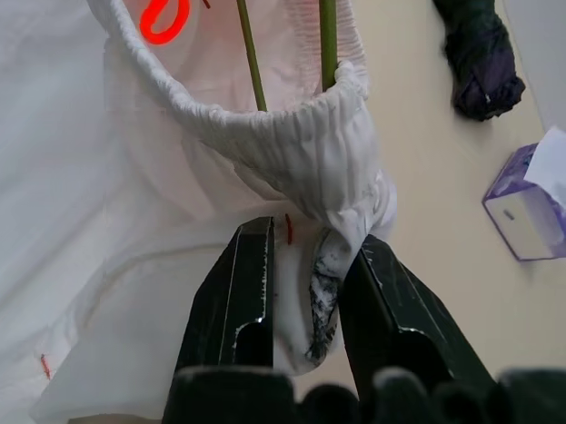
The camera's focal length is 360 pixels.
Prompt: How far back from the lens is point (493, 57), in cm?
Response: 36.1 cm.

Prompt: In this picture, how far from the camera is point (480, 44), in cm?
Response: 36.9 cm.

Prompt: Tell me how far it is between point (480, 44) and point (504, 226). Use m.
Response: 0.198 m.

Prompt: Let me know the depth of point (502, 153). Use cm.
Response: 44.1 cm.

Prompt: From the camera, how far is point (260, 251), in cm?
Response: 6.9 cm.

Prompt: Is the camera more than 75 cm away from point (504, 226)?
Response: Nope.

